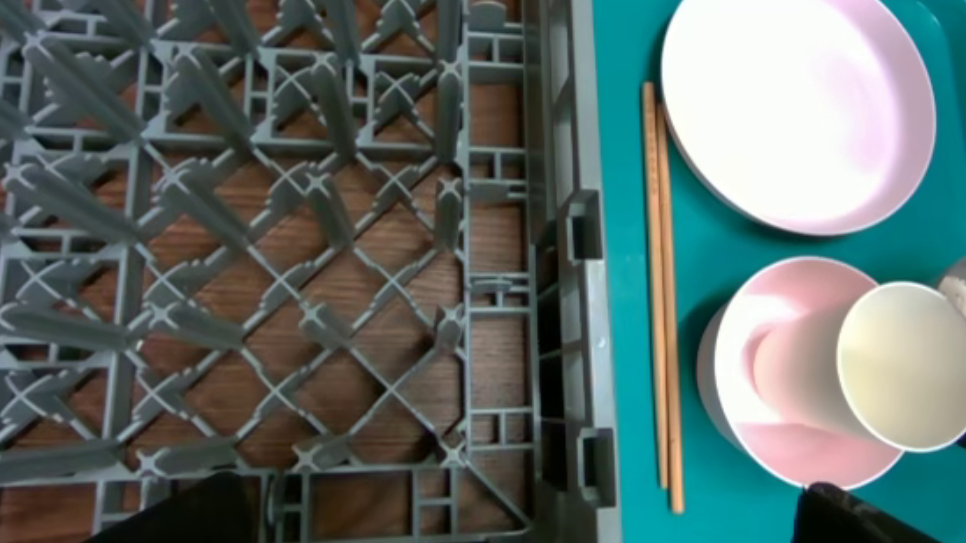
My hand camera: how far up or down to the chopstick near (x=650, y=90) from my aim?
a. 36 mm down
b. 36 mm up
b

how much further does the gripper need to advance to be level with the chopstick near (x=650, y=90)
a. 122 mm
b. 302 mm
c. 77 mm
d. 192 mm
b

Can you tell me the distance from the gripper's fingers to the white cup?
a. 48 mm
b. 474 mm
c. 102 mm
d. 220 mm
d

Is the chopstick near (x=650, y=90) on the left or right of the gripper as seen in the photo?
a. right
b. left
a

